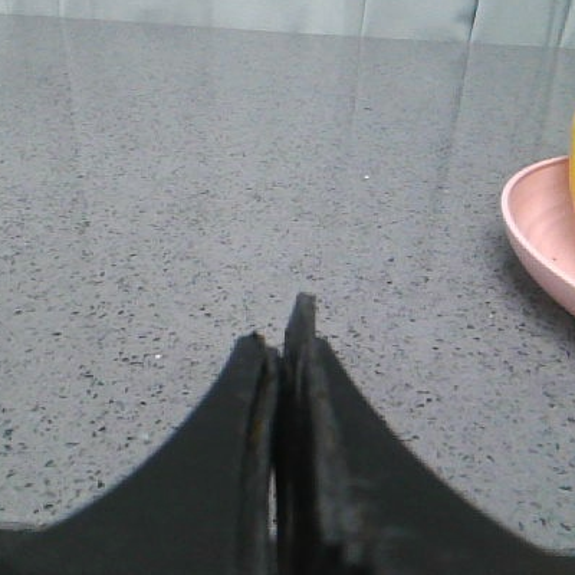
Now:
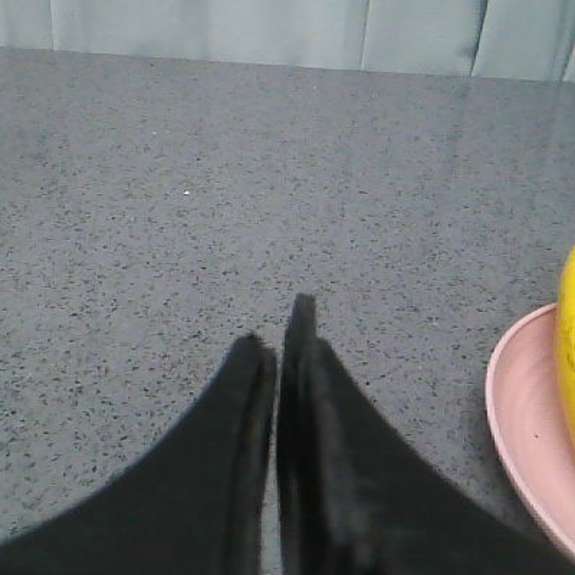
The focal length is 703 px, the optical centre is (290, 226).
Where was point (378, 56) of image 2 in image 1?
[378, 24]
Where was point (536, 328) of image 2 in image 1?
[550, 178]
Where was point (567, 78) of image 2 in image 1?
[563, 44]
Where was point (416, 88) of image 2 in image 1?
[416, 49]
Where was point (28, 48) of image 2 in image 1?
[34, 16]
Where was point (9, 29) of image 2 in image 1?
out of view
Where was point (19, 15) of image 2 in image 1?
out of view
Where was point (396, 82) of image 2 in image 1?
[396, 45]
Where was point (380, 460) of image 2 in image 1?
on the gripper
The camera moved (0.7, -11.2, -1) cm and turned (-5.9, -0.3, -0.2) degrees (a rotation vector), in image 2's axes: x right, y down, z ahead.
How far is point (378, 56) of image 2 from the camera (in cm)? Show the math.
In image 1: (378, 24)
Lens distortion: small
With the camera's turn undone = (378, 24) rotated by (5.9, 0.3, 0.2) degrees = (386, -57)
Disparity in y = -57 − 56 = -113 px
Pixels from centre = -57 − 226 = -283 px
Depth = (focal length × move down − pixels from centre × move ahead) / disparity = (703 × (-11.2) − (-283) × (-1)) / (-113) = (-7873.6 − 283) / (-113) = -8156.6 / (-113) = 72.2 cm
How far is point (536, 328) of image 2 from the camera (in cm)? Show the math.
In image 1: (550, 178)
Lens distortion: small
With the camera's turn undone = (550, 178) rotated by (5.9, 0.3, 0.2) degrees = (558, 105)
Disparity in y = 105 − 328 = -223 px
Pixels from centre = 105 − 226 = -121 px
Depth = (focal length × move down − pixels from centre × move ahead) / disparity = (703 × (-11.2) − (-121) × (-1)) / (-223) = (-7873.6 − 121) / (-223) = -7994.6 / (-223) = 35.9 cm
